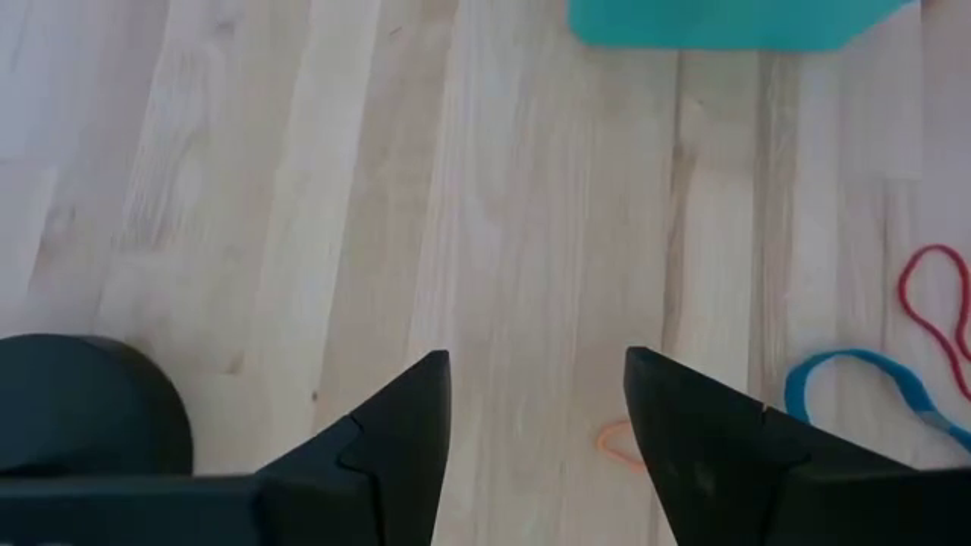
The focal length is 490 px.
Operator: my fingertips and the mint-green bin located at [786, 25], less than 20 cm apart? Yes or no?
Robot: No
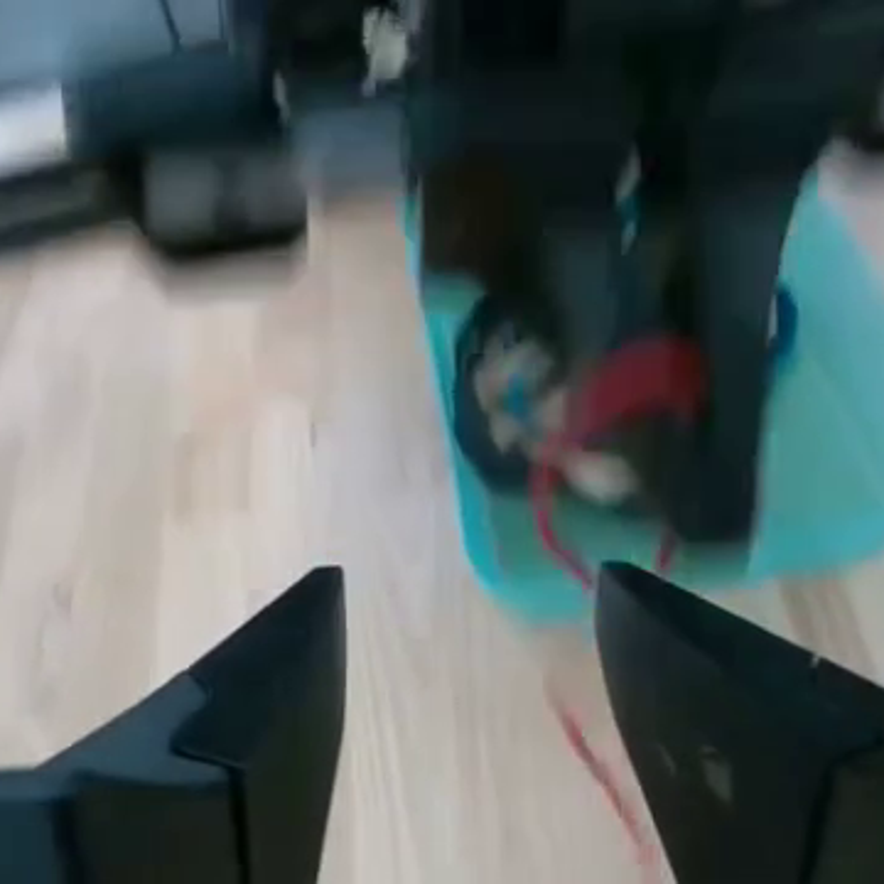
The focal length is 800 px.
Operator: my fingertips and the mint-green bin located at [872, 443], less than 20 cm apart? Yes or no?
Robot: No
